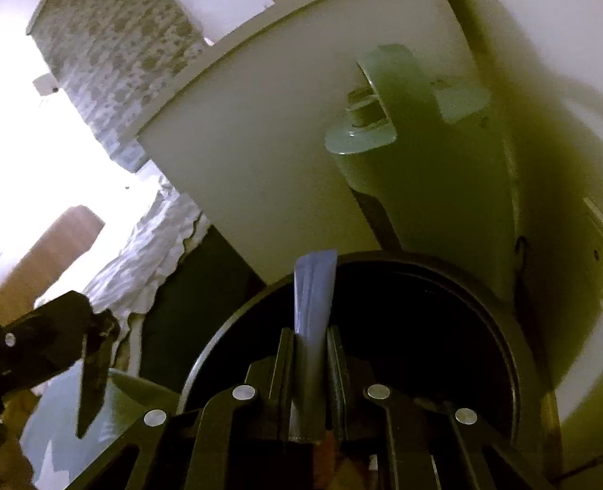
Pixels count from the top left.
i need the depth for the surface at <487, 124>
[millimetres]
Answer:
roughly 183 mm
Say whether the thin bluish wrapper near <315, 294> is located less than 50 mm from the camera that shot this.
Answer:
no
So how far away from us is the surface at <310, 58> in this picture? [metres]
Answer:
roughly 0.342 m
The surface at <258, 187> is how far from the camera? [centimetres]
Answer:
roughly 50.4 cm
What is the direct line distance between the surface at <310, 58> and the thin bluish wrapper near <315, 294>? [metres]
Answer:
roughly 0.357 m
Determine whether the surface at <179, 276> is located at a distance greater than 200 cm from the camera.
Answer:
no
